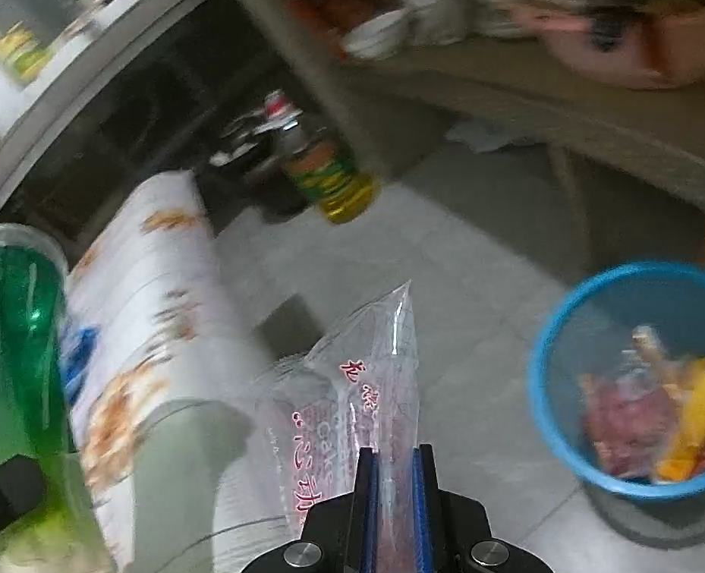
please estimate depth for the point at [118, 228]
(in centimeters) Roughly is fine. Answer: About 65 cm from the camera.
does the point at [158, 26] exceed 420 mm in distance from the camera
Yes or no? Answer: yes
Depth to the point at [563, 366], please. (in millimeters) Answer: Roughly 443 mm from the viewpoint.
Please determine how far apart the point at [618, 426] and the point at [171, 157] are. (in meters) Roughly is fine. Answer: Looks like 1.42 m.
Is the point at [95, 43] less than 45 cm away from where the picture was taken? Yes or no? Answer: no
